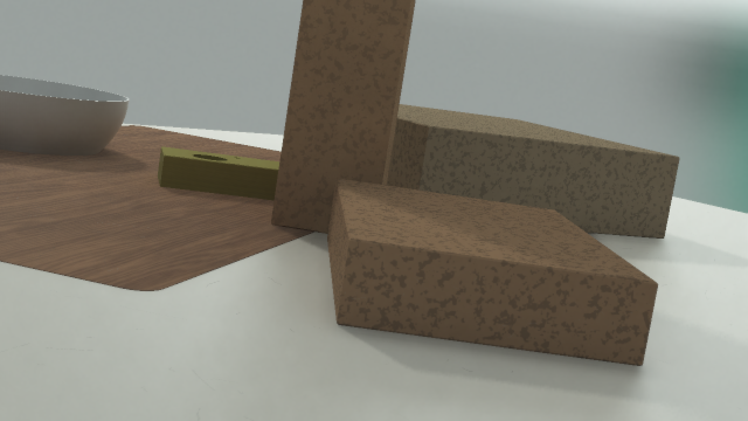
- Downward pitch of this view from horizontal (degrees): 8 degrees
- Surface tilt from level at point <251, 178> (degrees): 90 degrees
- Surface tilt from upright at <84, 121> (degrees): 14 degrees
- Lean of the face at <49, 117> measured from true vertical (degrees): 14 degrees
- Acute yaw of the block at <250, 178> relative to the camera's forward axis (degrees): 76 degrees
